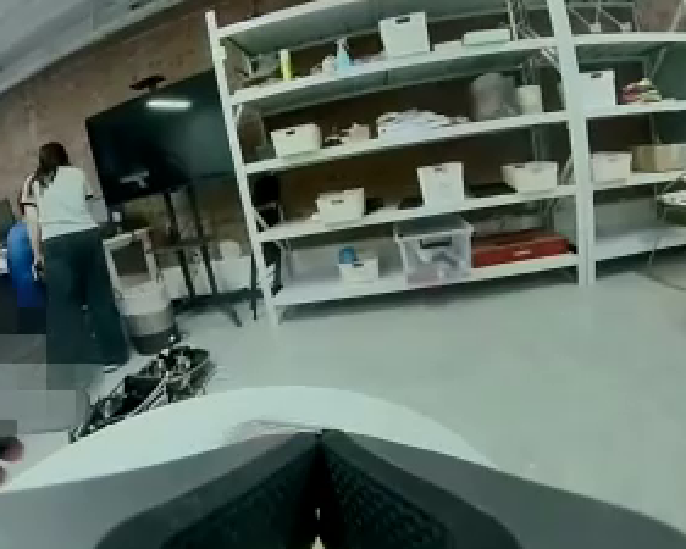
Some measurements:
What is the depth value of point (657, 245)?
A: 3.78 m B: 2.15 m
B
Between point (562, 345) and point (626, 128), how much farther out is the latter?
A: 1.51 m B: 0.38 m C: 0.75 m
C
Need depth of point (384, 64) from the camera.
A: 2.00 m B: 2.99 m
A
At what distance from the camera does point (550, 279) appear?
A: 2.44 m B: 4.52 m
A
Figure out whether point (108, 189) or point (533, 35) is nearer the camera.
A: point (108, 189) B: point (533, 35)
B
